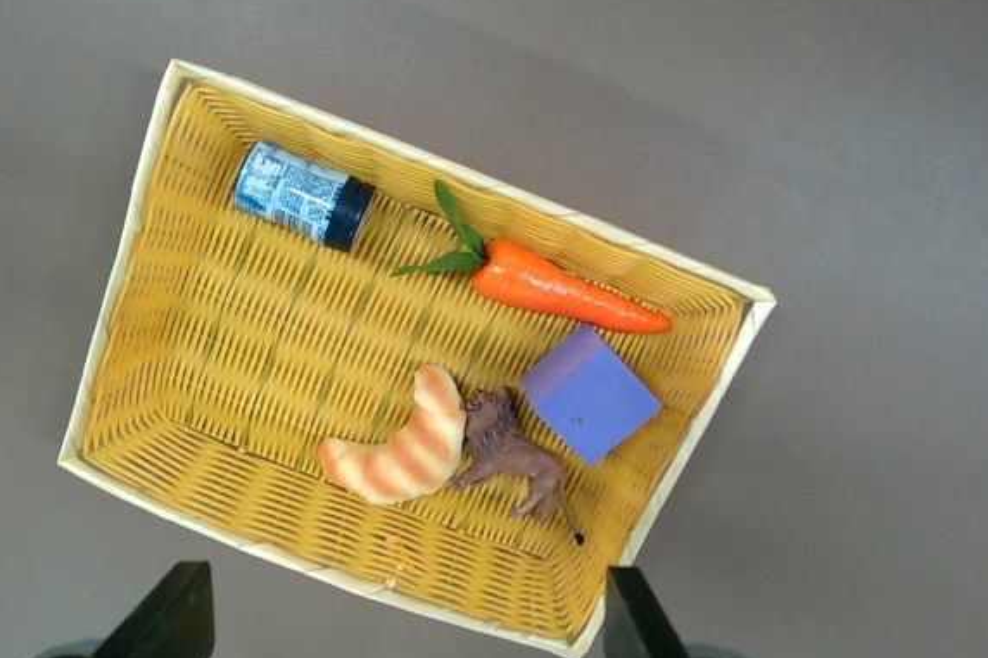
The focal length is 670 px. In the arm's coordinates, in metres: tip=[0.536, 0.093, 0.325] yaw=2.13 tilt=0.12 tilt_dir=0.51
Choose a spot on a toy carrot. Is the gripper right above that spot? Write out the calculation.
Toy carrot: at (515, 275)
Spot straight below the gripper: (443, 316)
Error right in the image: about 0.048 m
Error up in the image: about 0.034 m
Image right, in the arm's axes = (cos(yaw), sin(yaw)) = (cos(2.13), sin(2.13)) = (-0.531, 0.848)
Image up, in the arm's axes = (-sin(yaw), cos(yaw)) = (-0.848, -0.531)
Move = error right * image right + error up * image up = 0.048 * (-0.531, 0.848) + 0.034 * (-0.848, -0.531) = (-0.054, 0.023) m
Target = tip + move = (0.536, 0.093) + (-0.054, 0.023) = (0.482, 0.116) m
Distance to move = sqrt((-0.054)^2 + 0.023^2) = 0.059 m
Lined up (within 0.02 m)? 0.059 >= 0.02, so no
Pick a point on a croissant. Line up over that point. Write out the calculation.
Croissant: at (405, 468)
Spot straight below the gripper: (443, 316)
Error right in the image: about -0.028 m
Error up in the image: about -0.102 m
Image right, in the arm's axes = (cos(yaw), sin(yaw)) = (cos(2.13), sin(2.13)) = (-0.531, 0.848)
Image up, in the arm's axes = (-sin(yaw), cos(yaw)) = (-0.848, -0.531)
Move = error right * image right + error up * image up = -0.028 * (-0.531, 0.848) + (-0.102) * (-0.848, -0.531) = (0.101, 0.030) m
Target = tip + move = (0.536, 0.093) + (0.101, 0.030) = (0.637, 0.123) m
Distance to move = sqrt(0.101^2 + 0.030^2) = 0.105 m
Lined up already (within 0.02 m)? 0.105 >= 0.02, so no
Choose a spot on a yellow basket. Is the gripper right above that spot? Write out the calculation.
Yellow basket: at (251, 342)
Spot straight below the gripper: (443, 316)
Error right in the image: about -0.139 m
Error up in the image: about -0.018 m
Image right, in the arm's axes = (cos(yaw), sin(yaw)) = (cos(2.13), sin(2.13)) = (-0.531, 0.848)
Image up, in the arm's axes = (-sin(yaw), cos(yaw)) = (-0.848, -0.531)
Move = error right * image right + error up * image up = -0.139 * (-0.531, 0.848) + (-0.018) * (-0.848, -0.531) = (0.089, -0.108) m
Target = tip + move = (0.536, 0.093) + (0.089, -0.108) = (0.625, -0.015) m
Distance to move = sqrt(0.089^2 + (-0.108)^2) = 0.140 m
Lined up (within 0.02 m)? 0.140 >= 0.02, so no
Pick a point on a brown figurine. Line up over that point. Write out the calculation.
Brown figurine: at (500, 448)
Spot straight below the gripper: (443, 316)
Error right in the image: about 0.039 m
Error up in the image: about -0.090 m
Image right, in the arm's axes = (cos(yaw), sin(yaw)) = (cos(2.13), sin(2.13)) = (-0.531, 0.848)
Image up, in the arm's axes = (-sin(yaw), cos(yaw)) = (-0.848, -0.531)
Move = error right * image right + error up * image up = 0.039 * (-0.531, 0.848) + (-0.090) * (-0.848, -0.531) = (0.056, 0.081) m
Target = tip + move = (0.536, 0.093) + (0.056, 0.081) = (0.592, 0.174) m
Distance to move = sqrt(0.056^2 + 0.081^2) = 0.098 m
Lined up already (within 0.02 m)? 0.098 >= 0.02, so no
